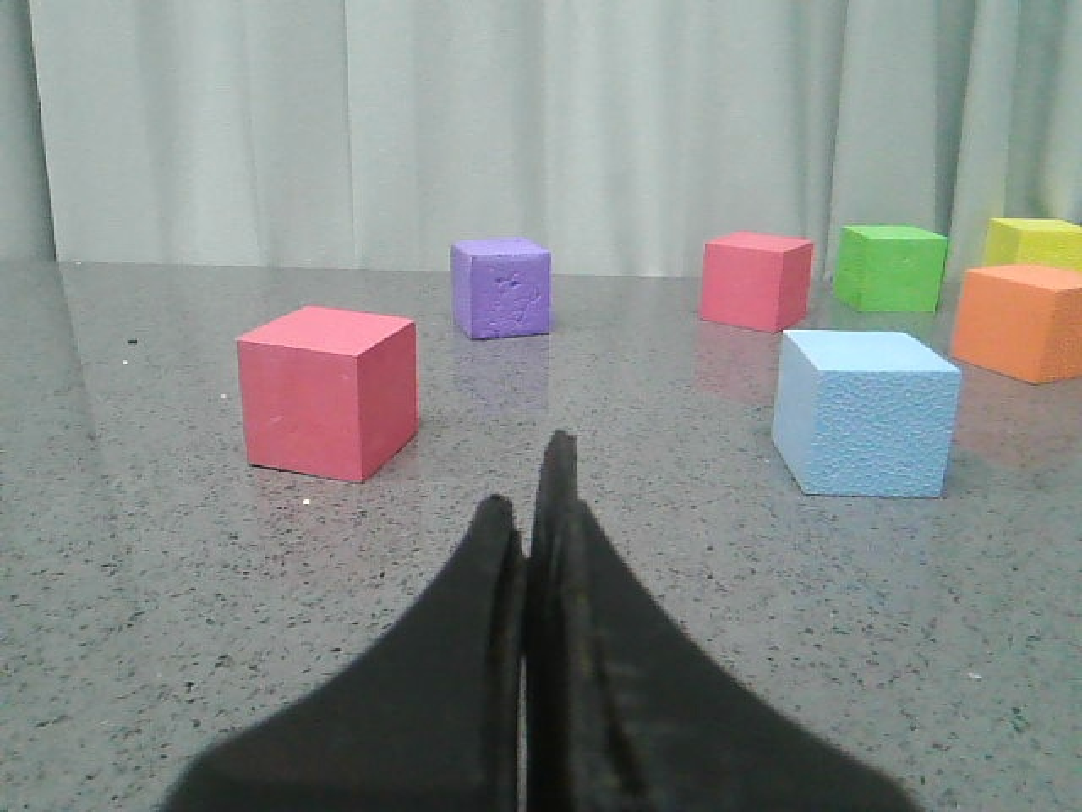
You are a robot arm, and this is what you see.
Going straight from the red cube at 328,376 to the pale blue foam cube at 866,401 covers 22.8 centimeters.
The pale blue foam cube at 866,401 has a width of 7.9 centimeters.
